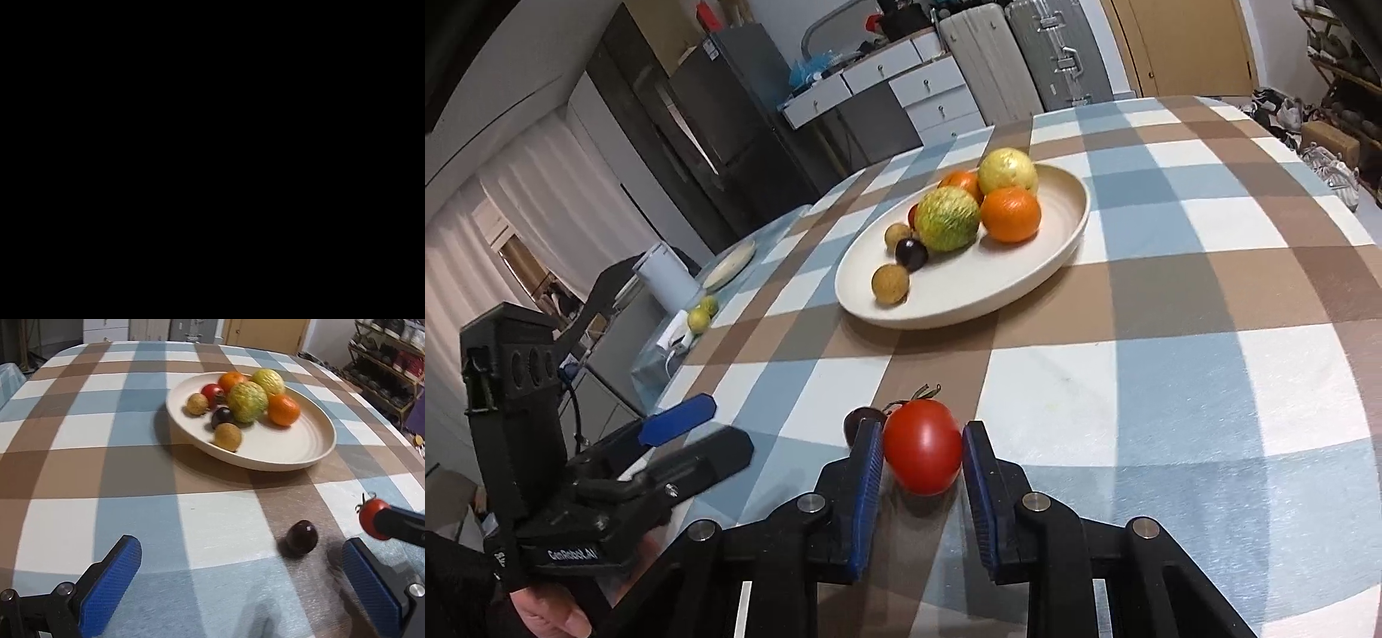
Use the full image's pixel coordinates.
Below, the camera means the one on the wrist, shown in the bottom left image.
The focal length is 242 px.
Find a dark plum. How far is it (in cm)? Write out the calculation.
Location: (302, 537)
Edge pixels: (288, 547), (316, 528)
Apparent span = √((316 - 288)² + (547 - 528)²) = 34 px
Real span ≈ 2.4 cm
Distance from the camera = focal length × real span / apparent span = 242 × 2.4 / 34 = 17.1 cm
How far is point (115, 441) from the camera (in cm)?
21.8
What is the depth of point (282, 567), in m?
0.16
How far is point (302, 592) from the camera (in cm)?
14.8
